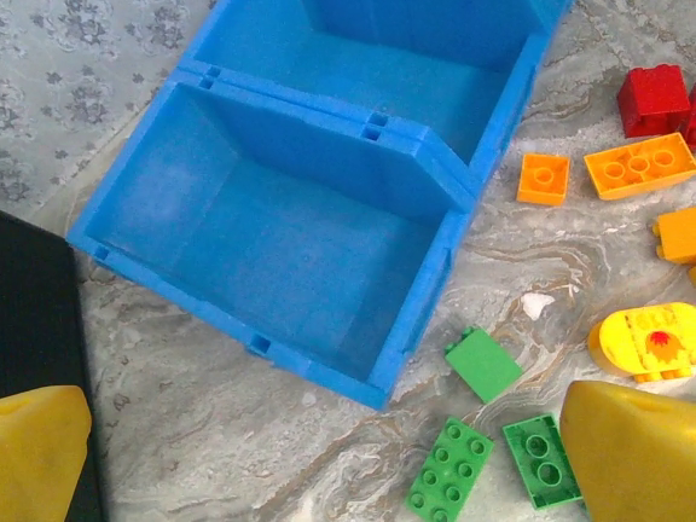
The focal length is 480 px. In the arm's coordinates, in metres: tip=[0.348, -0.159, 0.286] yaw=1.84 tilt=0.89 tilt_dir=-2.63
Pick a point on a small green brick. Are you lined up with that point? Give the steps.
Small green brick: at (460, 450)
Going straight down, the gripper lands at: (434, 431)
Error right in the picture ≈ 0.018 m
Error up in the picture ≈ -0.011 m
Picture right, in the arm's axes = (cos(yaw), sin(yaw)) = (cos(1.84), sin(1.84)) = (-0.266, 0.964)
Picture up, in the arm's axes = (-sin(yaw), cos(yaw)) = (-0.964, -0.266)
Move = error right × picture right + error up × picture up = 0.018 × (-0.266, 0.964) + (-0.011) × (-0.964, -0.266) = (0.006, 0.020) m
Goal = tip + move = (0.348, -0.159) + (0.006, 0.020) = (0.354, -0.139) m
Length of the move = √(0.006² + 0.020²) = 0.021 m
Lined up (within 0.02 m)? 0.021 ≥ 0.02, so no
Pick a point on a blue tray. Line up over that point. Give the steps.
Blue tray: at (291, 192)
Going straight down, the gripper lands at: (434, 431)
Error right in the picture ≈ -0.103 m
Error up in the picture ≈ 0.198 m
Picture right, in the arm's axes = (cos(yaw), sin(yaw)) = (cos(1.84), sin(1.84)) = (-0.266, 0.964)
Picture up, in the arm's axes = (-sin(yaw), cos(yaw)) = (-0.964, -0.266)
Move = error right × picture right + error up × picture up = -0.103 × (-0.266, 0.964) + 0.198 × (-0.964, -0.266) = (-0.163, -0.152) m
Goal = tip + move = (0.348, -0.159) + (-0.163, -0.152) = (0.185, -0.311) m
Length of the move = √((-0.163)² + (-0.152)²) = 0.223 m
Lined up to begin with (within 0.02 m)? 0.223 ≥ 0.02, so no
